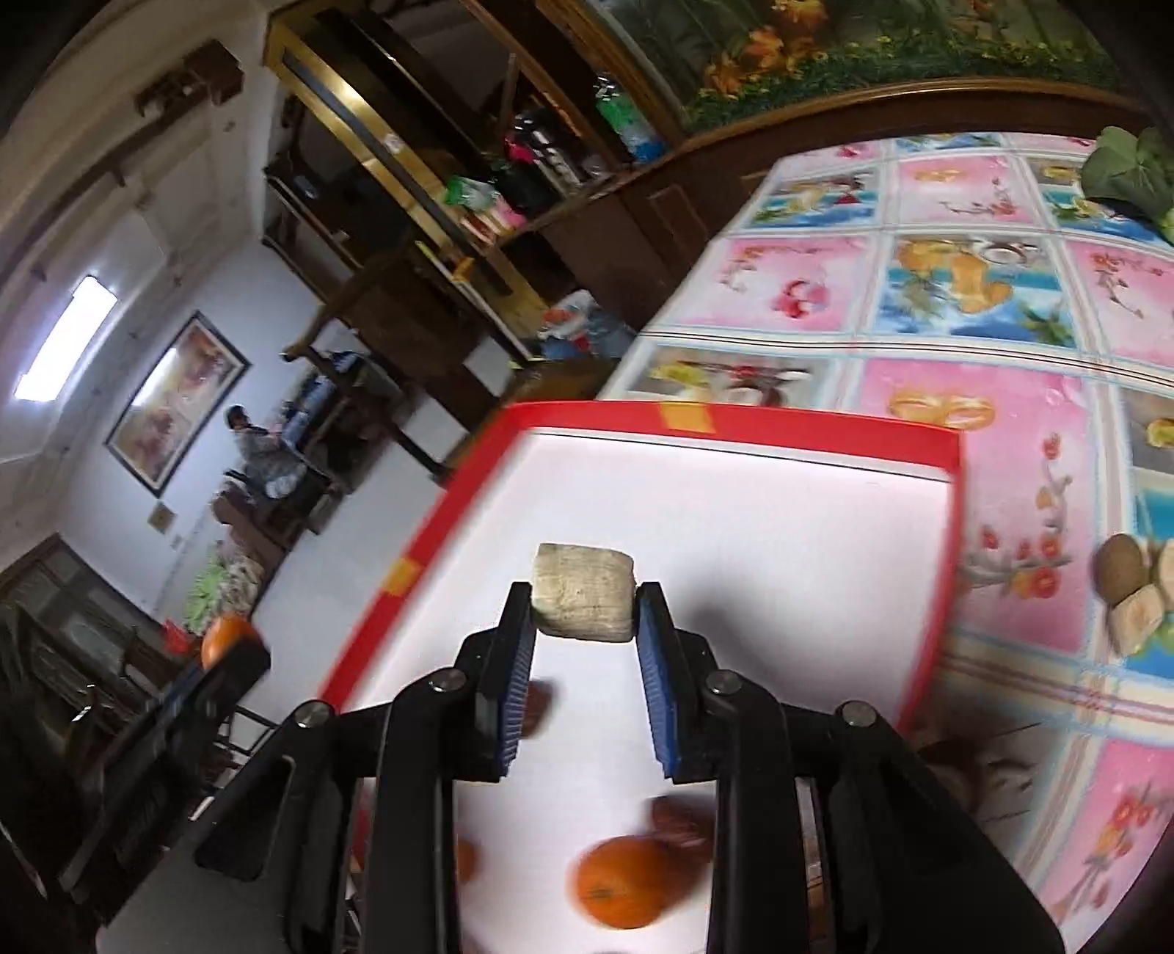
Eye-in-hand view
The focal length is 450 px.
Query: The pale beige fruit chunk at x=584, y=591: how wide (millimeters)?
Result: That'd be about 26mm.
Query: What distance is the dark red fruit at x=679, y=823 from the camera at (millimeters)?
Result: Roughly 103mm from the viewpoint.
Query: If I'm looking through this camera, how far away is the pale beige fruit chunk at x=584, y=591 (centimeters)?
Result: 11.1cm or so.
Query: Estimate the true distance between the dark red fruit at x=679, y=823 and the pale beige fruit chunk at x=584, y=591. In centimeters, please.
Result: Roughly 7.8cm in a straight line.
